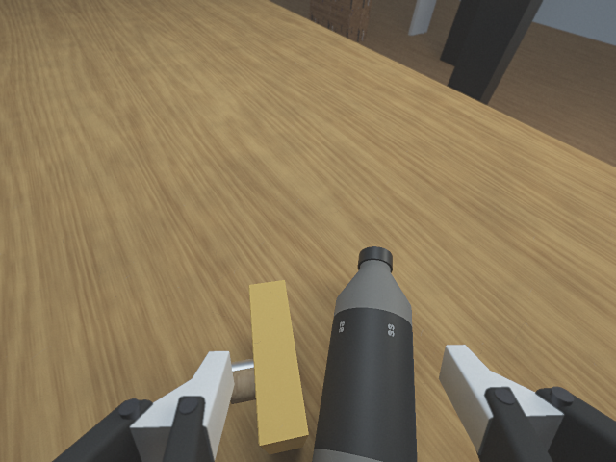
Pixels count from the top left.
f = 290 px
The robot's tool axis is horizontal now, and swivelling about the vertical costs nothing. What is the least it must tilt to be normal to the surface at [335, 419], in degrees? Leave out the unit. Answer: 44
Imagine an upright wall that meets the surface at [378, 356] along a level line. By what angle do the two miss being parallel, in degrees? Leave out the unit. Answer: 90
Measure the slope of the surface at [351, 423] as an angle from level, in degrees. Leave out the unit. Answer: 26
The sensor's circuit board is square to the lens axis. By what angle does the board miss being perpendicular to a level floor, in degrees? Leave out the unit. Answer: 50
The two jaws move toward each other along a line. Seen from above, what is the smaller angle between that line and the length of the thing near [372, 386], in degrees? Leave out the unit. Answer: 77
